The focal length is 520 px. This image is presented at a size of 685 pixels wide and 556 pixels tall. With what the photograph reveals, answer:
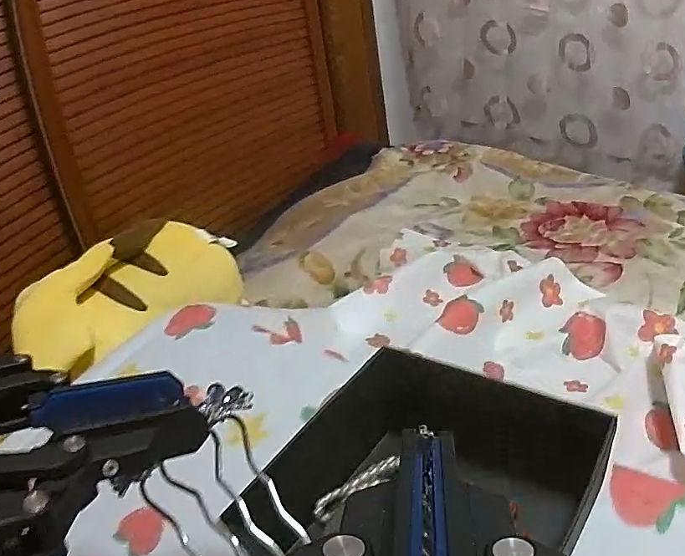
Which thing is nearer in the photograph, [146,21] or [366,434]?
[366,434]

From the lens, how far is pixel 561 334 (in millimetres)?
699

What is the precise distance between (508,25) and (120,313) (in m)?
1.783

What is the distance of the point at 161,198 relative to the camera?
0.987 metres

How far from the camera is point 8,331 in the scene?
2.650 feet

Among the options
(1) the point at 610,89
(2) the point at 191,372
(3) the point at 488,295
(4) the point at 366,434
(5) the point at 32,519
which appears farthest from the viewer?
(1) the point at 610,89

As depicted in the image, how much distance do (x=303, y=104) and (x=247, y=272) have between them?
19.78 inches

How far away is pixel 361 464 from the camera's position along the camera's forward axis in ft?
0.897

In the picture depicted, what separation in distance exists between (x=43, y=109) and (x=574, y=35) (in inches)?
68.11

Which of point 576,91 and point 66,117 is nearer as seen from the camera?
point 66,117

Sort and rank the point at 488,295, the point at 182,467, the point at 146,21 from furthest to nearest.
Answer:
the point at 146,21
the point at 488,295
the point at 182,467

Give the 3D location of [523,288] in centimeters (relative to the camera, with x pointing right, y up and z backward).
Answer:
(27.9, -1.5, -76.7)

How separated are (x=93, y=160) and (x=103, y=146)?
0.032 meters

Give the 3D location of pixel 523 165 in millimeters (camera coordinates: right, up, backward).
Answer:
(465, 300, -1268)

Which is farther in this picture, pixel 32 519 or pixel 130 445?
pixel 130 445

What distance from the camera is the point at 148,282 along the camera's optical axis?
0.700 meters

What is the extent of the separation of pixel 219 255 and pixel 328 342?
0.677ft

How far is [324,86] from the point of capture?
126.6 cm

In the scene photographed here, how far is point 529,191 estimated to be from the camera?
1.182m

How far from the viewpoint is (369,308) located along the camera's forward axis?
0.793 metres

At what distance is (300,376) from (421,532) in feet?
0.898

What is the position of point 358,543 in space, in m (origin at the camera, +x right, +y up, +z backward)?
(0.001, -0.044, -0.078)

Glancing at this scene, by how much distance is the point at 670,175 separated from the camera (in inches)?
64.55
